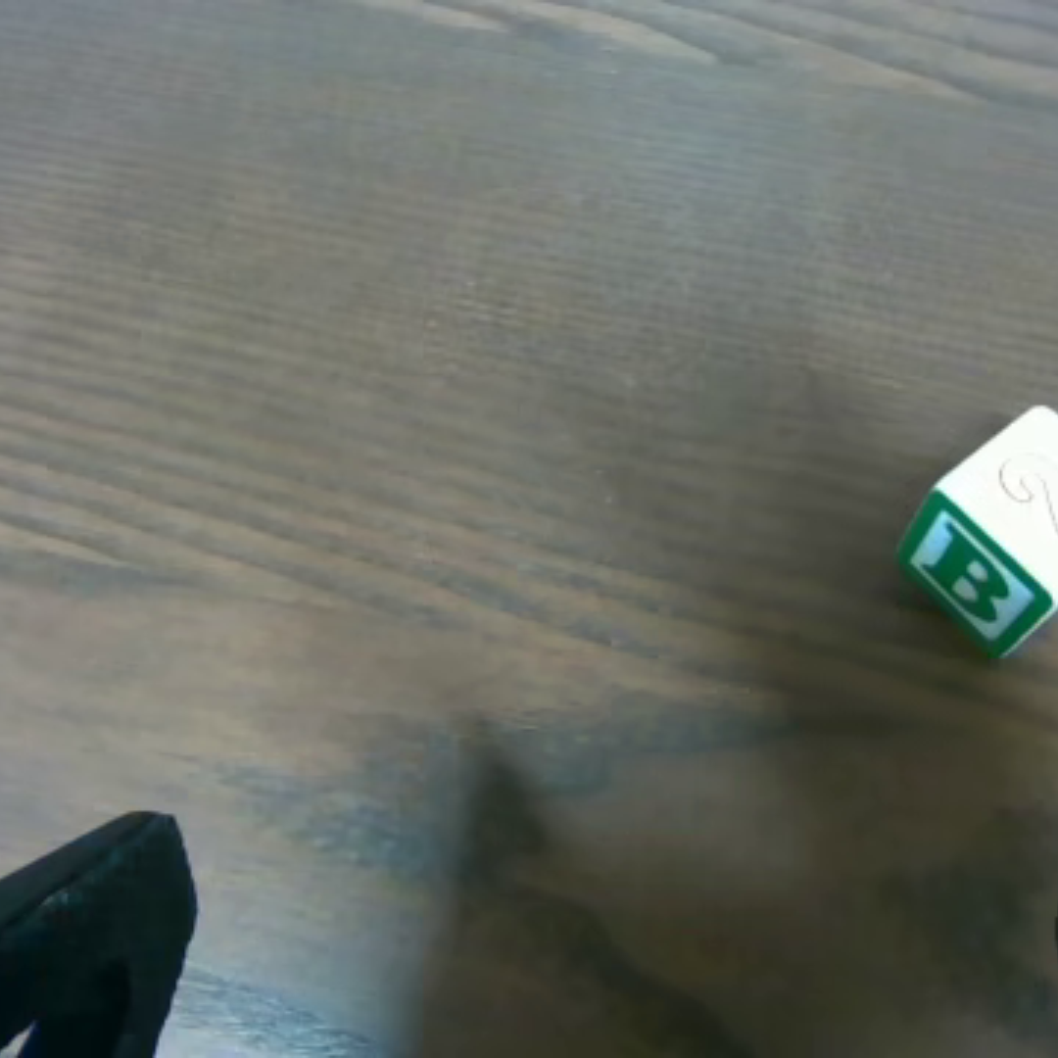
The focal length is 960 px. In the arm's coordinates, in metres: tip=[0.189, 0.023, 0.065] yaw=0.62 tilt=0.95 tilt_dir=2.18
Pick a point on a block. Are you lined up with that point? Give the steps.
Block: pixel (1033, 515)
Going straight down, the gripper lands at: (600, 941)
Error right in the picture ≈ 0.076 m
Error up in the picture ≈ 0.069 m
Picture right, in the arm's axes = (cos(yaw), sin(yaw)) = (cos(0.62), sin(0.62)) = (0.814, 0.581)
Picture up, in the arm's axes = (-sin(yaw), cos(yaw)) = (-0.581, 0.814)
Move = error right × picture right + error up × picture up = 0.076 × (0.814, 0.581) + 0.069 × (-0.581, 0.814) = (0.022, 0.100) m
Goal = tip + move = (0.189, 0.023) + (0.022, 0.100) = (0.211, 0.123) m
Length of the move = √(0.022² + 0.100²) = 0.102 m
Lined up (within 0.02 m)? 0.102 ≥ 0.02, so no
